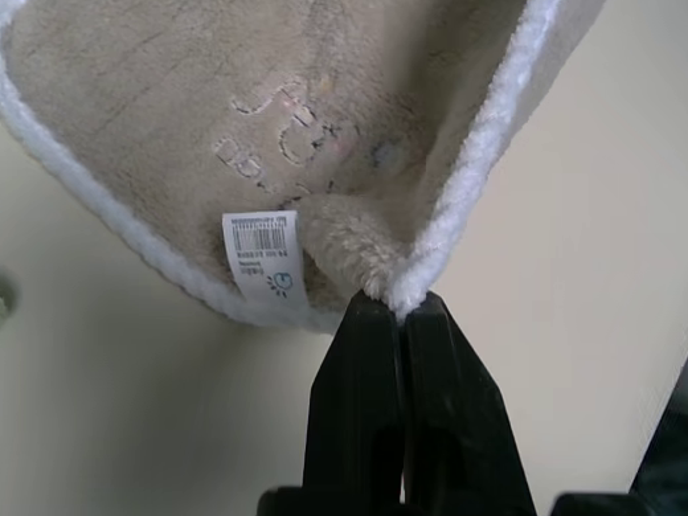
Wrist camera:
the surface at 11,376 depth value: 18.3 centimeters
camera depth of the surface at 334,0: 19.4 centimeters
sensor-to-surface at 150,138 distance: 19.6 centimeters
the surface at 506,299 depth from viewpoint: 22.5 centimeters
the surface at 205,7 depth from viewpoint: 20.5 centimeters
